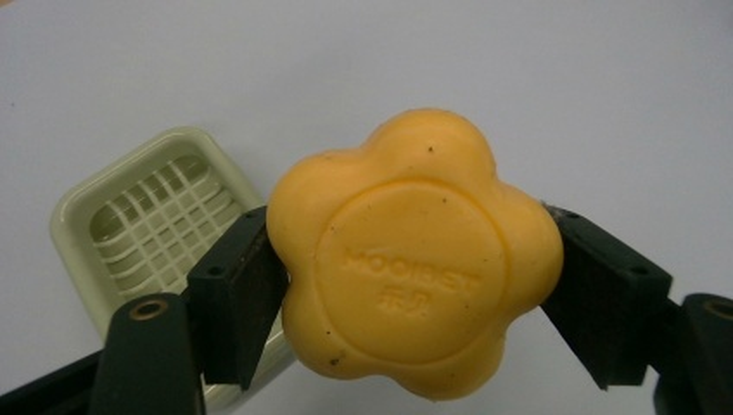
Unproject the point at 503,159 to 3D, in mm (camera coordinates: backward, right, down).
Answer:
(-213, 78, -27)

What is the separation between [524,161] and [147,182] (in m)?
0.204

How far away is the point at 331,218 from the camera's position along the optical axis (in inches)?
2.68

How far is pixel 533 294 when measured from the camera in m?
0.072

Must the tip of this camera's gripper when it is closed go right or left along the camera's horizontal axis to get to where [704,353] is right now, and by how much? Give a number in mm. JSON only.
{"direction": "right", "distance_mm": 39}

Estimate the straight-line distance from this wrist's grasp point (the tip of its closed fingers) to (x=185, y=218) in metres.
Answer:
0.126

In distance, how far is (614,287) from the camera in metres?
0.068

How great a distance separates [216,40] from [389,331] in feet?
0.817

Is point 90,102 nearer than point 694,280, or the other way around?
point 694,280

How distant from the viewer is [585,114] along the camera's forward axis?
0.729 feet

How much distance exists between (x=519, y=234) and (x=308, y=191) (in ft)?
0.128

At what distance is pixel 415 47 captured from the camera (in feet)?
0.800

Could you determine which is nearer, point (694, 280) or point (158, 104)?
point (694, 280)

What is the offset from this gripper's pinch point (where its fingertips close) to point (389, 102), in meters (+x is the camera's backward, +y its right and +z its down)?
(-0.115, 0.004, -0.071)

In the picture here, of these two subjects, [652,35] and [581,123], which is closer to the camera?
[581,123]

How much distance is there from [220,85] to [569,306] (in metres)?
0.231

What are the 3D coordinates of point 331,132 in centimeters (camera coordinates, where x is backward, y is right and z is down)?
(-22.3, -2.1, -4.5)

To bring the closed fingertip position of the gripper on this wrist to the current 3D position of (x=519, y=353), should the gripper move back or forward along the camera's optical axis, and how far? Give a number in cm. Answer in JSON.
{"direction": "forward", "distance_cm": 6.3}

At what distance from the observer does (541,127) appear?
22.0cm

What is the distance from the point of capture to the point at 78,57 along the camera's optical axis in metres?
0.249

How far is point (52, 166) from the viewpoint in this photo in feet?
0.721

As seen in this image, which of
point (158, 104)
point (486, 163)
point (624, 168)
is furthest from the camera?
point (158, 104)

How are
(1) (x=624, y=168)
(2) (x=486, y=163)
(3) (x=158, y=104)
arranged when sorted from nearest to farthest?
(2) (x=486, y=163), (1) (x=624, y=168), (3) (x=158, y=104)

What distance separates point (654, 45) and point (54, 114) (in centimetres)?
38.3

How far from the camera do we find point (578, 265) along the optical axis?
77mm

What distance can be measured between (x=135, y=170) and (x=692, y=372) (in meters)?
0.216

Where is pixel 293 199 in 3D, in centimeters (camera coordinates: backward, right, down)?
(-7.0, -1.4, -0.2)
